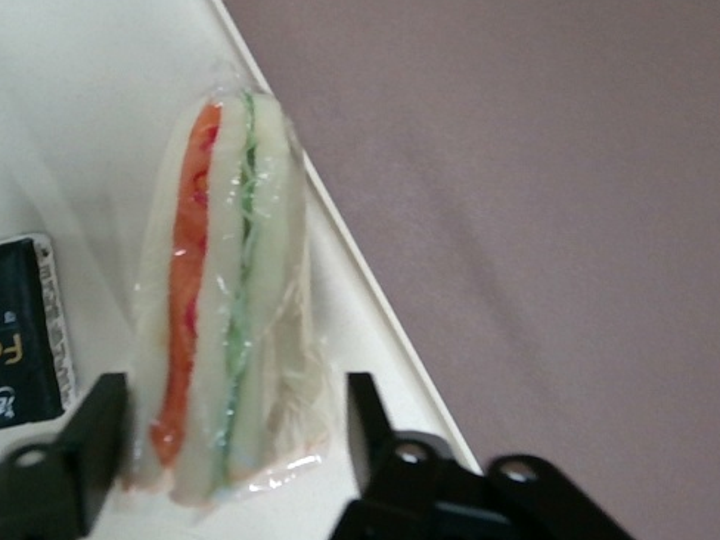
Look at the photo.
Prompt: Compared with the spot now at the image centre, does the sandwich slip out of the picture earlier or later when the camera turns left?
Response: later

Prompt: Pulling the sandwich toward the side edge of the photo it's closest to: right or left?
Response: left

